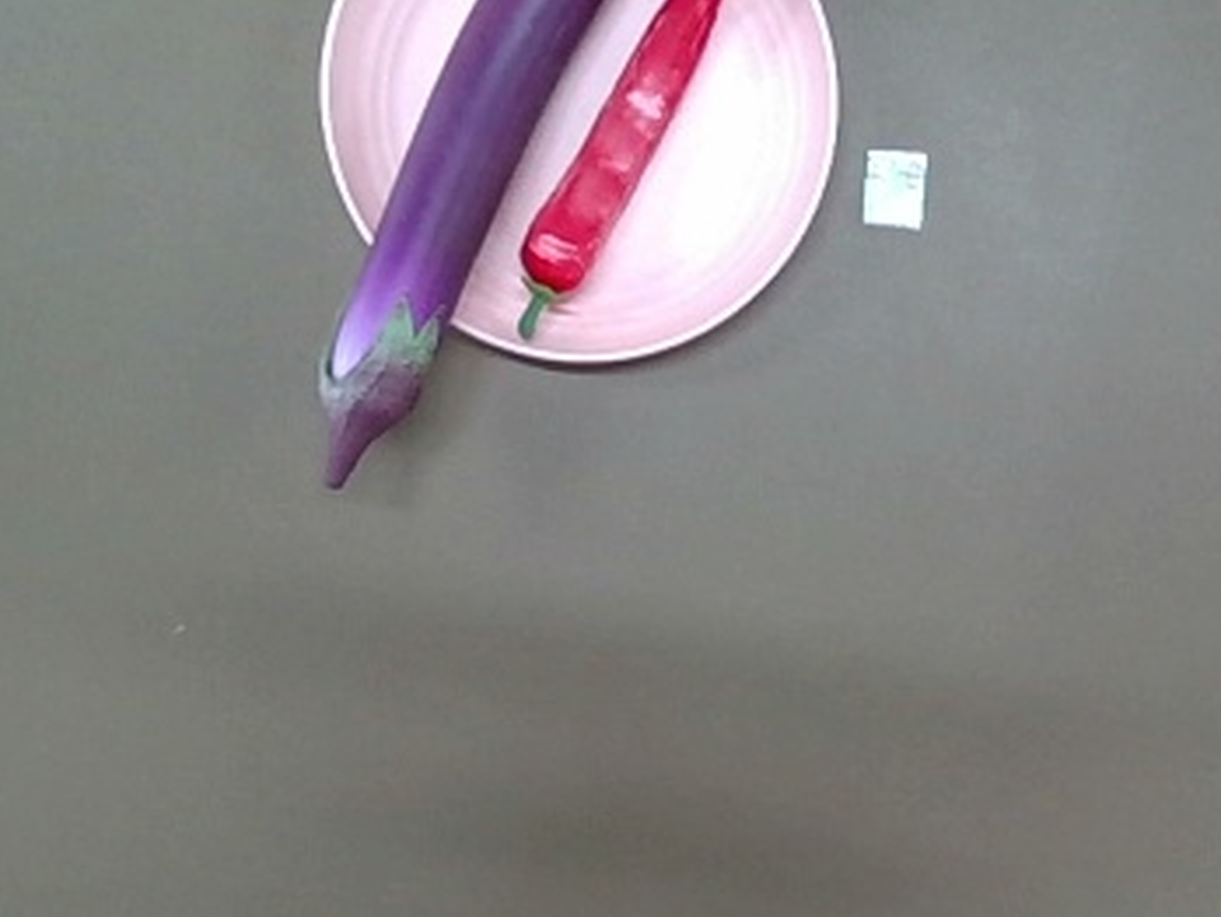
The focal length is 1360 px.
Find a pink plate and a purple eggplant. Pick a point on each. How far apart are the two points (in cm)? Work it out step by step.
Pink plate: pixel (722, 208), depth ≈ 54.3 cm
Purple eggplant: pixel (537, 12), depth ≈ 50.0 cm
Gap across the image ≈ 9.0 cm
Depth gap = 54.3 − 50.0 = 4.3 cm
Straight-line distance = √(gap across the image² + depth gap²) = √(9.0² + 4.3²) = 10.0 cm
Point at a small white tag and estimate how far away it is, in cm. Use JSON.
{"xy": [893, 173], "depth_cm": 54.8}
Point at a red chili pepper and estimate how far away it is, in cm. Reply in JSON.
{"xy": [565, 239], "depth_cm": 52.1}
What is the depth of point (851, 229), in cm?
55.1
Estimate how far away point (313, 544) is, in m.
0.563
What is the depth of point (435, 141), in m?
0.501
